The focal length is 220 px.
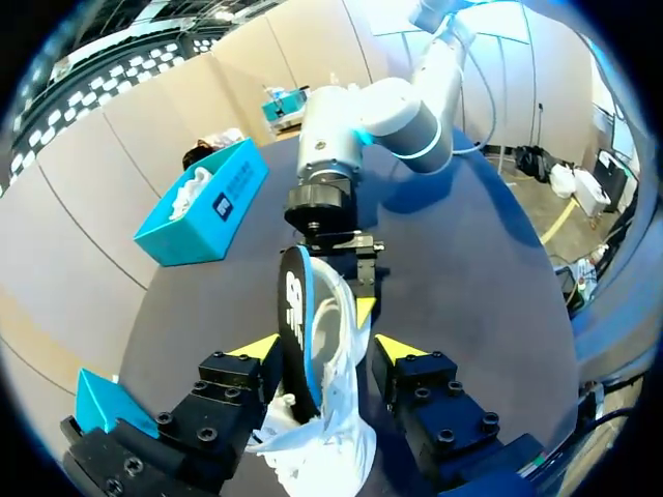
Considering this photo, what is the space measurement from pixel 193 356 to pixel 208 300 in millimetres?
122

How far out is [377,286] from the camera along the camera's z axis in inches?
12.16

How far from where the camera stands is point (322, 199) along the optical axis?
20.8 centimetres

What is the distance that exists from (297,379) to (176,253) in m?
0.485

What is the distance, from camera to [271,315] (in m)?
0.330

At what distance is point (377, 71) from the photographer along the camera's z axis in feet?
4.644

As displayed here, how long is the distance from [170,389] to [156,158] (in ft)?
7.064

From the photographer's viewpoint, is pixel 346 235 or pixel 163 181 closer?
pixel 346 235

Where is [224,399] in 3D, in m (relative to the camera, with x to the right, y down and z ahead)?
(-0.038, 0.053, 0.060)

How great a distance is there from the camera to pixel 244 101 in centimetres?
201.3

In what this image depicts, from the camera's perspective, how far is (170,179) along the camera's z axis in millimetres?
1677

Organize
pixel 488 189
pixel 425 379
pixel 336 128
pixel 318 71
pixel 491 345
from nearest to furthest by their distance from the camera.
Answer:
pixel 425 379 → pixel 491 345 → pixel 336 128 → pixel 488 189 → pixel 318 71

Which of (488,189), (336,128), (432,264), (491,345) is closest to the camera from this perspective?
(491,345)

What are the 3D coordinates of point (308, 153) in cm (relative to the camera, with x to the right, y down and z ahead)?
(-2.9, -13.5, 27.5)

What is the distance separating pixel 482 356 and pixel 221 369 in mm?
275

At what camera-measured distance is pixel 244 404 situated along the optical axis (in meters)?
0.060

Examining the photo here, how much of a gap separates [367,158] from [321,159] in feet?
1.072

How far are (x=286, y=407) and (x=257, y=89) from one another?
273.0 cm

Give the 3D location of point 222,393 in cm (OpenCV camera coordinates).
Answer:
(-4.0, 5.3, 6.3)

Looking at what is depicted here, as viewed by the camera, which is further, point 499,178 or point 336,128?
point 499,178

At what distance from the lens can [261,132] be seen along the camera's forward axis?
2347mm

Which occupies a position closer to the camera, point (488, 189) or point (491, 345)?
point (491, 345)

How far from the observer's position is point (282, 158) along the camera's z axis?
2.351ft
